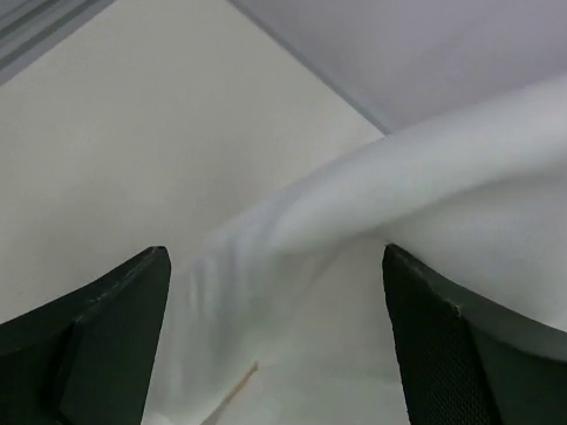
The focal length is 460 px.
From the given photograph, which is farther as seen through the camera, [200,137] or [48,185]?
[200,137]

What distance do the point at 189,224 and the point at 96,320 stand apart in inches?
14.36

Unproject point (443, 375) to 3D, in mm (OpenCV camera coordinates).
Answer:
(33, 34, 97)

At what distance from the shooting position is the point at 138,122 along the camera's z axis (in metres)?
0.47

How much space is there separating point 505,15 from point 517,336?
1.758 feet

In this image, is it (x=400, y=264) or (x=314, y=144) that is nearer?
(x=400, y=264)

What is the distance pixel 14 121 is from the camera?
40.1 centimetres

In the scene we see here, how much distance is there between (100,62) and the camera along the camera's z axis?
467mm

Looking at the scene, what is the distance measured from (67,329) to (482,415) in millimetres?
74

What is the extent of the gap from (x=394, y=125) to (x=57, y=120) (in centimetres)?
46.0

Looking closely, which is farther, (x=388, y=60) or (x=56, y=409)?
(x=388, y=60)

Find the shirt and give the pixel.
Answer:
[497, 186]

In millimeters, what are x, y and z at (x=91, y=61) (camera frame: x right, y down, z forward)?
(-199, -157, 463)

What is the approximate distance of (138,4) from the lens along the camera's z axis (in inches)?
20.58

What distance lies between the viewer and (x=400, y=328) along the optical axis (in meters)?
0.13

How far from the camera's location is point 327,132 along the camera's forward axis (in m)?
0.60

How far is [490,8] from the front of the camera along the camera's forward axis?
510mm

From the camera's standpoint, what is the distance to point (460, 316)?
8.9 cm
